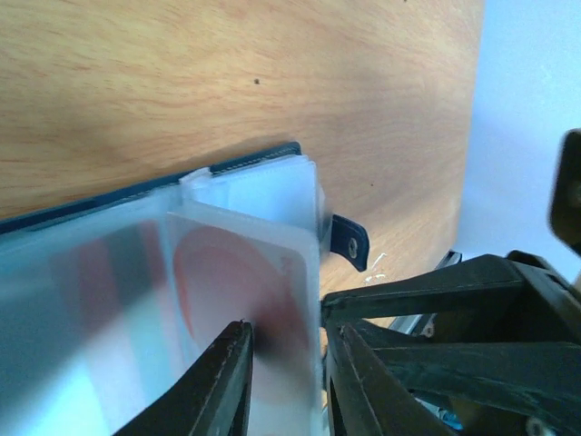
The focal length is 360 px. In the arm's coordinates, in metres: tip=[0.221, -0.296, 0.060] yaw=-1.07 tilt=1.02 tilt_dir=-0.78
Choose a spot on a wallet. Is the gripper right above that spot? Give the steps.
Wallet: pixel (123, 281)
Spot straight below the gripper: (290, 341)
Error right in the image ≈ -0.017 m
Error up in the image ≈ 0.012 m
Image right, in the arm's axes = (cos(yaw), sin(yaw)) = (cos(-1.07), sin(-1.07)) = (0.480, -0.877)
Image up, in the arm's axes = (-sin(yaw), cos(yaw)) = (0.877, 0.480)
Move = error right · image right + error up · image up = -0.017 · (0.480, -0.877) + 0.012 · (0.877, 0.480) = (0.002, 0.021) m
Target = tip + move = (0.221, -0.296) + (0.002, 0.021) = (0.223, -0.275) m
Length of the move = √(0.002² + 0.021²) = 0.021 m
Lined up (within 0.02 m)? 0.021 ≥ 0.02, so no
